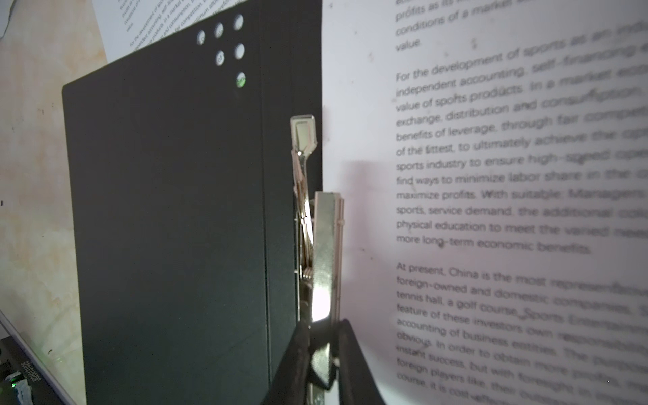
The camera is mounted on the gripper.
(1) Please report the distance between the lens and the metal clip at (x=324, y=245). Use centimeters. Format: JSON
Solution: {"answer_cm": 8.7}
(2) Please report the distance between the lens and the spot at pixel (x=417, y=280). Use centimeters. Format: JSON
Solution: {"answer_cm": 9.3}
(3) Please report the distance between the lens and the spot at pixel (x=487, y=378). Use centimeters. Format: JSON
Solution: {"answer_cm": 8.5}
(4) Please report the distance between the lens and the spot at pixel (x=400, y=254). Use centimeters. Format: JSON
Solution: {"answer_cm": 9.6}
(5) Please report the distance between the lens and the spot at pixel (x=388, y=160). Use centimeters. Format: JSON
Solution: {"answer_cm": 9.6}
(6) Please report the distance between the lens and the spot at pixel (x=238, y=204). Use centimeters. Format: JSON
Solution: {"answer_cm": 13.2}
